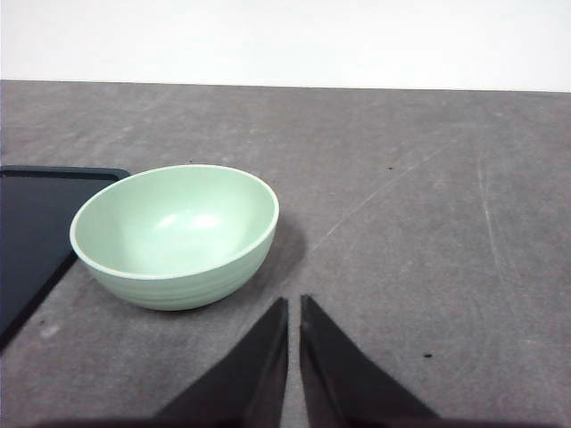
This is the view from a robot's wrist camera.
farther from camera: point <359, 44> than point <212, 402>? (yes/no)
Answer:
Yes
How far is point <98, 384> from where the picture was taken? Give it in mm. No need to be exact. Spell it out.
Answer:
Two hundred thirty millimetres
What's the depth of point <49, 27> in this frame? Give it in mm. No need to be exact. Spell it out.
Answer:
Six hundred ninety-four millimetres
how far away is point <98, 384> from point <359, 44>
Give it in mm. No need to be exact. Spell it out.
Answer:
Six hundred twelve millimetres
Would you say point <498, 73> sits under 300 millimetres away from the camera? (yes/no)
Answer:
No
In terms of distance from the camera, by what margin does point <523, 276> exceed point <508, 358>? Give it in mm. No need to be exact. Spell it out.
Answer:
Fifty-nine millimetres
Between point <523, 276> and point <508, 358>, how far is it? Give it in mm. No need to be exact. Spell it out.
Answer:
Eighty-three millimetres
